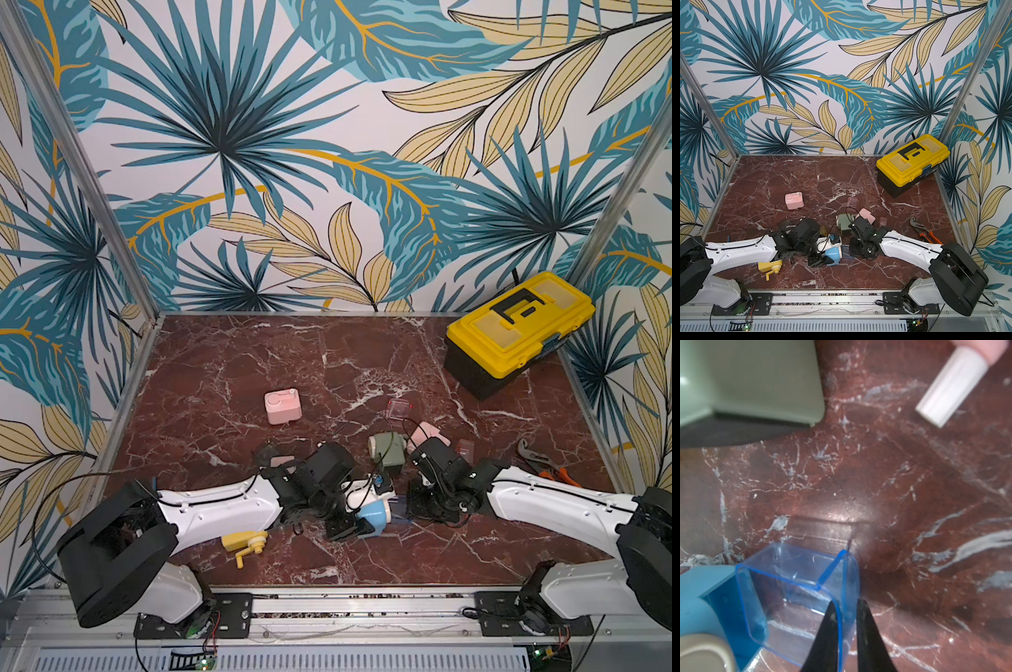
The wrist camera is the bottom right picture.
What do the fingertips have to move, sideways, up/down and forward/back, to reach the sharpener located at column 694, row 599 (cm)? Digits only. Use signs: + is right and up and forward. (-8.0, 0.3, 0.3)
